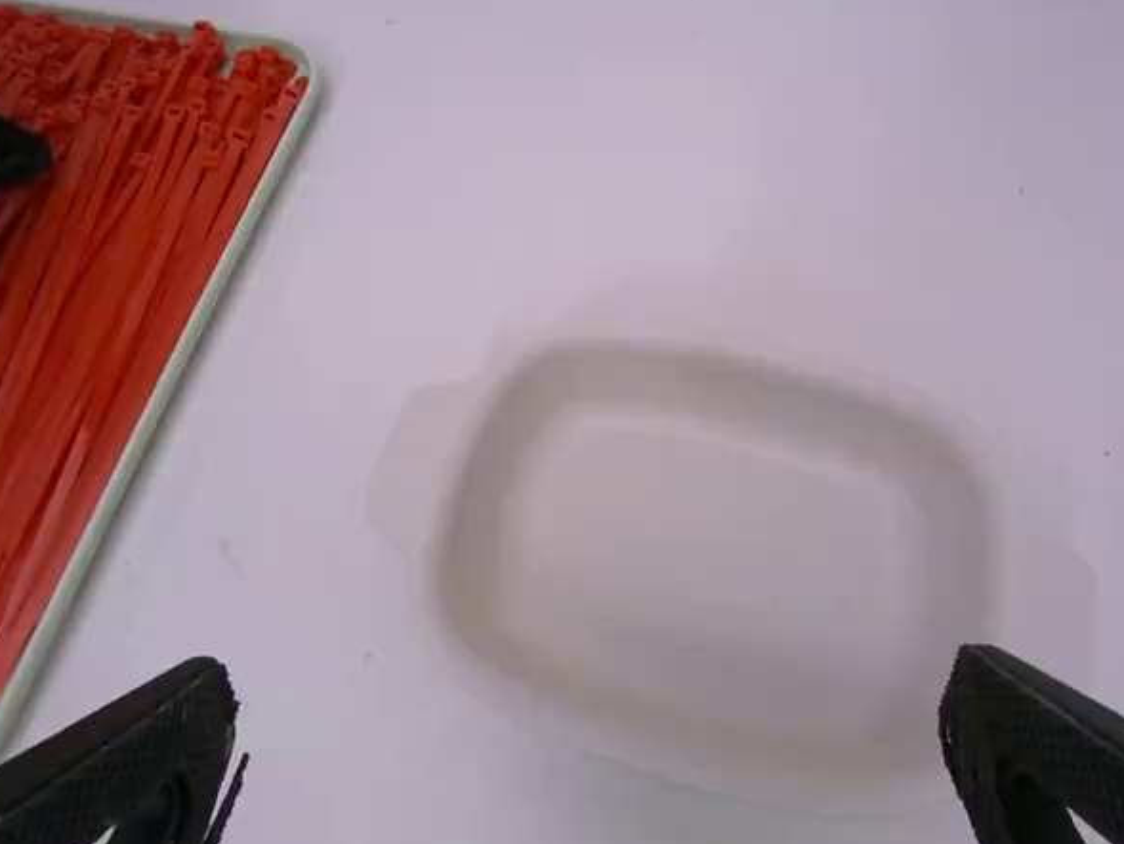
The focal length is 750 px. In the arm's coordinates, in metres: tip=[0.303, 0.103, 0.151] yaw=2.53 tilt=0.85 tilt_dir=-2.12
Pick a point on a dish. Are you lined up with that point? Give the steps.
Dish: at (718, 547)
Spot straight below the gripper: (628, 720)
Error right in the image ≈ 0.035 m
Error up in the image ≈ 0.061 m
Image right, in the arm's axes = (cos(yaw), sin(yaw)) = (cos(2.53), sin(2.53)) = (-0.819, 0.574)
Image up, in the arm's axes = (-sin(yaw), cos(yaw)) = (-0.574, -0.819)
Move = error right × image right + error up × image up = 0.035 × (-0.819, 0.574) + 0.061 × (-0.574, -0.819) = (-0.064, -0.030) m
Target = tip + move = (0.303, 0.103) + (-0.064, -0.030) = (0.239, 0.073) m
Length of the move = √((-0.064)² + (-0.030)²) = 0.071 m
Lined up (within 0.02 m)? 0.071 ≥ 0.02, so no
